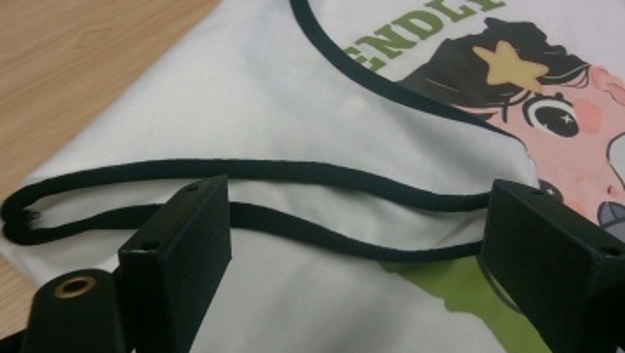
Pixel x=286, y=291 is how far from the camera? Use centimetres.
12.8
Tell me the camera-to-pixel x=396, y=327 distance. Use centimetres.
12.4
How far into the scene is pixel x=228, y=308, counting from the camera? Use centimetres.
12.5
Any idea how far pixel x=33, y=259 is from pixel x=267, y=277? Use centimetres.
8.2
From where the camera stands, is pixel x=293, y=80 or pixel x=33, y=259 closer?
pixel x=33, y=259
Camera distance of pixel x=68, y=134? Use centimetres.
16.7
